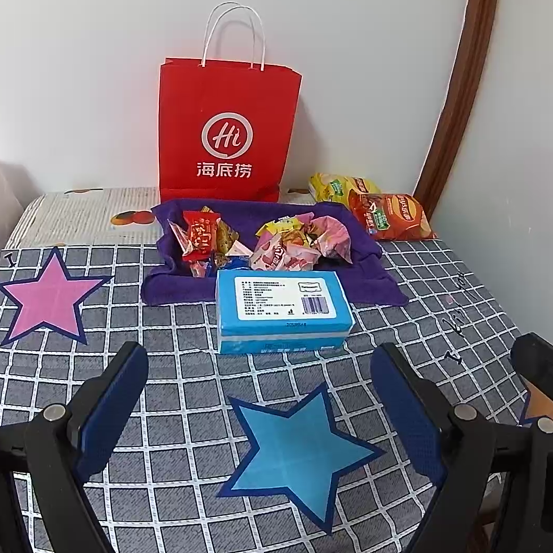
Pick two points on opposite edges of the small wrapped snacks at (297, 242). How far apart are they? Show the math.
Actual size ≈ 13.7 cm
Edges: (256, 245), (350, 239)
Size in the image = √((350 − 256)² + (245 − 239)²) = 94 px
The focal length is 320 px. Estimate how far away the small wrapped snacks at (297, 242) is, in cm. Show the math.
Depth = focal length × actual size / size in the image = 320 × 13.7 / 94 = 46.6 cm
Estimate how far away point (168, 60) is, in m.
0.476
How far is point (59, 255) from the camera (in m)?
0.433
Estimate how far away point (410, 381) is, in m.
0.085
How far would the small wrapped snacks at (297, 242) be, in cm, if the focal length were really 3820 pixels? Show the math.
Depth = focal length × actual size / size in the image = 3820 × 13.7 / 94 = 556.7 cm
